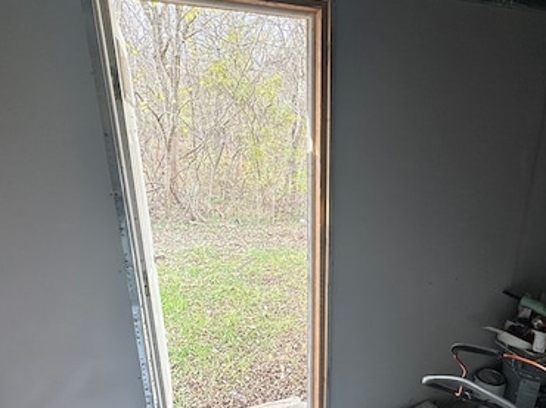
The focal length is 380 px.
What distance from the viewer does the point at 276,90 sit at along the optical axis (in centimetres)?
394

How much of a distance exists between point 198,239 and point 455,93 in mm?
2984

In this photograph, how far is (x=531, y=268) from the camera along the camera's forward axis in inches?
80.0

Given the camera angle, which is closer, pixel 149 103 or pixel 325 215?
pixel 325 215

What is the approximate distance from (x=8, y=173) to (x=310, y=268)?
1.11 meters

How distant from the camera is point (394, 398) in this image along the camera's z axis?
6.04ft

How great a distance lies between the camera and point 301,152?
408cm

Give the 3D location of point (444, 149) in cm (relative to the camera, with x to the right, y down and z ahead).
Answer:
(79, -23, 170)

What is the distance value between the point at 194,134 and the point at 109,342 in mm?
2949

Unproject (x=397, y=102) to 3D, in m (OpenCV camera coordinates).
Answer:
(0.52, -0.40, 1.58)

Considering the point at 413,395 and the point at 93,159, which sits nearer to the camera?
the point at 93,159

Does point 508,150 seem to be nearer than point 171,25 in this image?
Yes

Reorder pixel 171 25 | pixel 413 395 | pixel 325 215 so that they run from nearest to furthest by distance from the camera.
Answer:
pixel 325 215
pixel 413 395
pixel 171 25

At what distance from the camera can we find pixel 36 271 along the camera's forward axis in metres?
1.27

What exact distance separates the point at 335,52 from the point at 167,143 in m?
2.88

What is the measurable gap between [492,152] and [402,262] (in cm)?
69

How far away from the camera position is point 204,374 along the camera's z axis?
7.64 feet

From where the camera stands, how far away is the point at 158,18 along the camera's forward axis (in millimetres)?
3716

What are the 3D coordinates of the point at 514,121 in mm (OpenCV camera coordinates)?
(1165, -383, 1792)

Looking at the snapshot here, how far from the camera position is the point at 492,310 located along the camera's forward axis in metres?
1.98

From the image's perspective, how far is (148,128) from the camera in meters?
3.98

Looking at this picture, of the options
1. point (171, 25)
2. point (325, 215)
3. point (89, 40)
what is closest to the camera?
point (89, 40)

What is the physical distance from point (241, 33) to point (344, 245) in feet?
9.06
